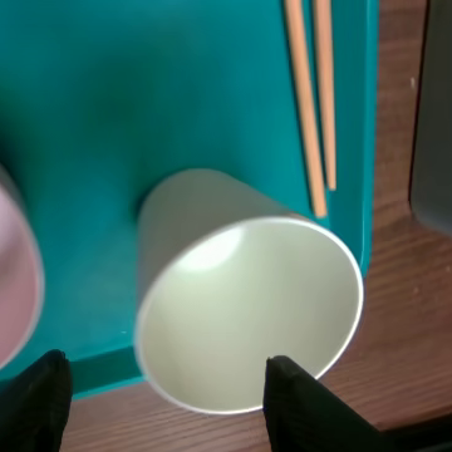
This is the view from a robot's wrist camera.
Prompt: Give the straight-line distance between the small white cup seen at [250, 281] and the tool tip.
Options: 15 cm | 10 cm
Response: 10 cm

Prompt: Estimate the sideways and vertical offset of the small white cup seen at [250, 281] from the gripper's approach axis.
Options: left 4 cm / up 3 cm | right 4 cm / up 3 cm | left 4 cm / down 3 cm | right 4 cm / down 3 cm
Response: right 4 cm / down 3 cm

